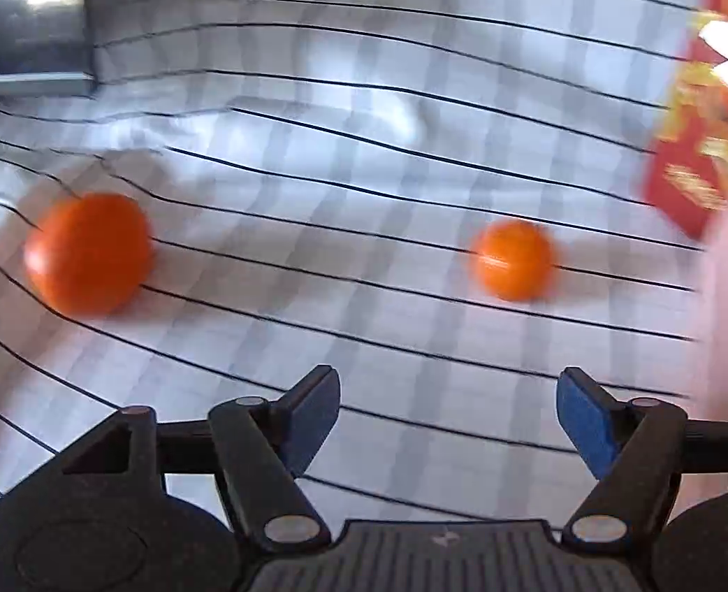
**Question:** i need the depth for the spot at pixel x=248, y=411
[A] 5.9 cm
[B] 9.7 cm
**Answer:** [B]

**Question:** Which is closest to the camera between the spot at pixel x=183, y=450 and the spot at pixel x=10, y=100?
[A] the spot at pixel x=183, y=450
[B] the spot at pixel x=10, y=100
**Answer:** [A]

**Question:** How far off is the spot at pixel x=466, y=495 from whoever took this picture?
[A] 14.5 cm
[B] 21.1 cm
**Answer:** [B]

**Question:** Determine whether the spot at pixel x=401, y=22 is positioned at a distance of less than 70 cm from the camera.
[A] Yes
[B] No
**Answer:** [A]

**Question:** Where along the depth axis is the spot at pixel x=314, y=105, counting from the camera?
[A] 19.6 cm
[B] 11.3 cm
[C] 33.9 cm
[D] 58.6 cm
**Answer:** [C]

